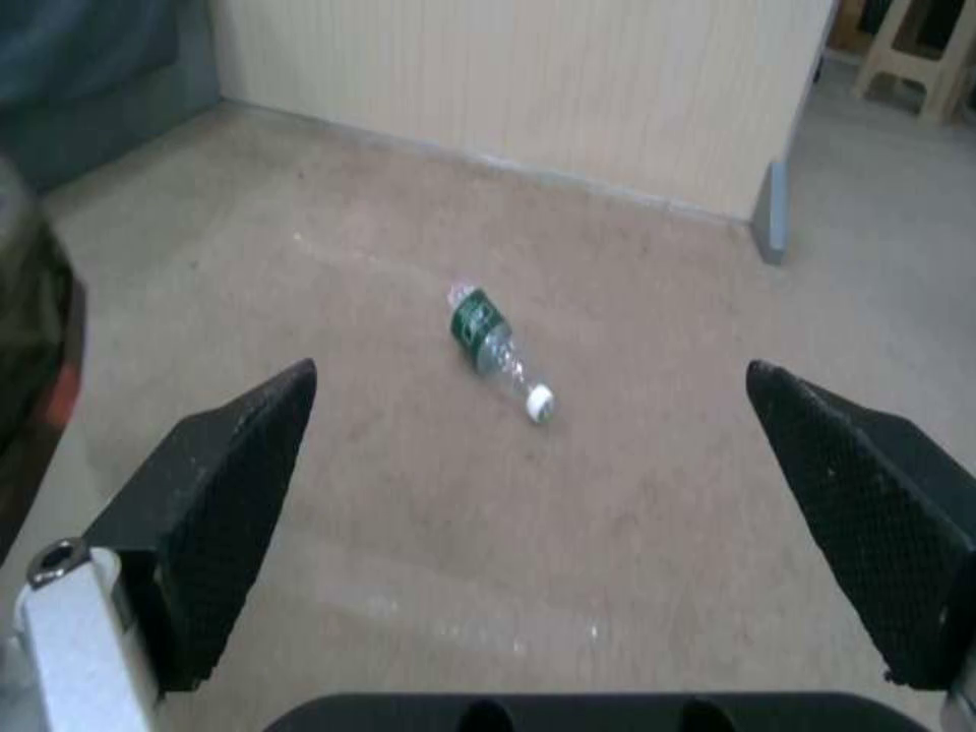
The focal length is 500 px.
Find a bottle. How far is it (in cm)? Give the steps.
Pixel: (479, 326)
Edges: (475, 369), (514, 343)
Apparent size = sqrt((514 - 475)**2 + (369 - 343)**2) = 47 px
Physical size ~ 5.3 cm
Depth = focal length * physical size / apparent size = 500 * 5.3 / 47 = 56.4 cm
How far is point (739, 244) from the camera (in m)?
1.02
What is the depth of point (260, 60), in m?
1.14
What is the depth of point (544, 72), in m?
1.05
